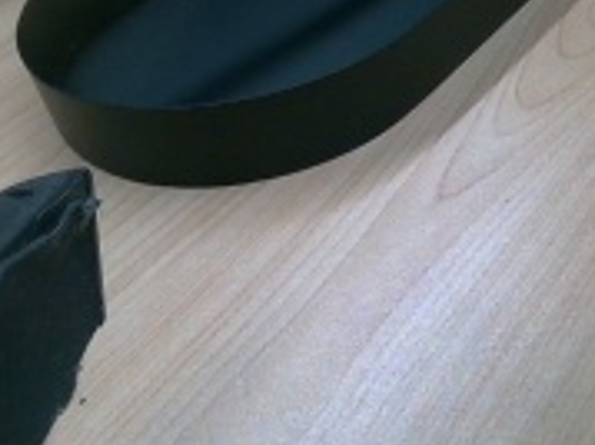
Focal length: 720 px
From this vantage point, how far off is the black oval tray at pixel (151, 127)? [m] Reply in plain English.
I'd estimate 0.207 m.

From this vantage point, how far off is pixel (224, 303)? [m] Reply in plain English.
I'd estimate 0.187 m.

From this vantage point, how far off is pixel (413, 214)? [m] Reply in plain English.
I'd estimate 0.196 m.

